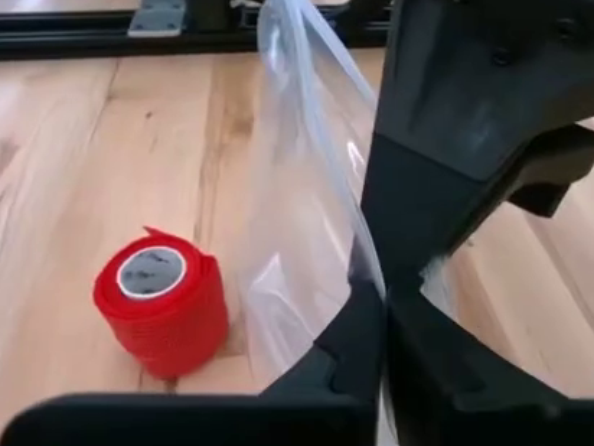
Looking at this photo, what's the depth of the bandage @ (162, 302)? Answer in centimeters. -> 21.1cm
Measure the bandage @ (162, 302) to the surface at (451, 158), straight line. Answer in centimeters. -> 15.2cm
Depth ordering question: the surface at (124, 334) in front of the surface at (10, 247) relative to the camera? Write 1 for yes and 0 for no. -> 1
